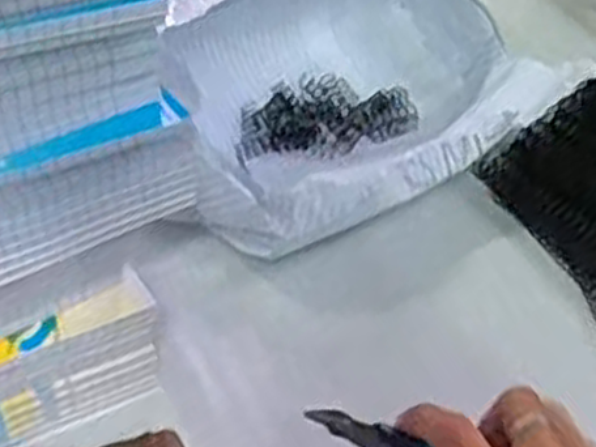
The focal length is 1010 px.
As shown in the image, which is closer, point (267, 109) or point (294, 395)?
point (294, 395)

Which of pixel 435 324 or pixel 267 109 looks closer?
pixel 435 324

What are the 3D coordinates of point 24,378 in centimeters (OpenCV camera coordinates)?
(-12.6, 7.1, 47.3)

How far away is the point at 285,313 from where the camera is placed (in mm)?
571

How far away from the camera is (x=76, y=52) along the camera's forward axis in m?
0.38

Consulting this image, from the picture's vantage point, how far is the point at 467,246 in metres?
0.62

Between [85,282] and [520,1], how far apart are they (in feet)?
1.75

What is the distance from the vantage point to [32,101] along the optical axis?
1.235 ft

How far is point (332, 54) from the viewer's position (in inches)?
29.05

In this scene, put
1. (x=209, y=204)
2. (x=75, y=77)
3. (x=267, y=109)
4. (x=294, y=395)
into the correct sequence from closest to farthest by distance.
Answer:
(x=75, y=77) < (x=294, y=395) < (x=209, y=204) < (x=267, y=109)

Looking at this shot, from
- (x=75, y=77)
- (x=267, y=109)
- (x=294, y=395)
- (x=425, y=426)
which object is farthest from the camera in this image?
(x=267, y=109)

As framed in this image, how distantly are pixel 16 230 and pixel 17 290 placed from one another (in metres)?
0.06

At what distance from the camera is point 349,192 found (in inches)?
22.13

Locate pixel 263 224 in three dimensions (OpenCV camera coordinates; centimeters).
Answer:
(-2.0, 0.0, 57.6)

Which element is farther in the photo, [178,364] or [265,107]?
[265,107]

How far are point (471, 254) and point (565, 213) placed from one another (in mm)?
62

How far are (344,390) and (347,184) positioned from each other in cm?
11.3

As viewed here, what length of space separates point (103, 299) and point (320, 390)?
12.7 centimetres

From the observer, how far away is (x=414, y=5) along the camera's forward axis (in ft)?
2.50

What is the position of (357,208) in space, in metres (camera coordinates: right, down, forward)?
(0.033, -0.008, 0.561)

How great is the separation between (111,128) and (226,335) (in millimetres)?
180

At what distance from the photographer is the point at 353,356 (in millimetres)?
558

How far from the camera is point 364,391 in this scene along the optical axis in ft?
1.76
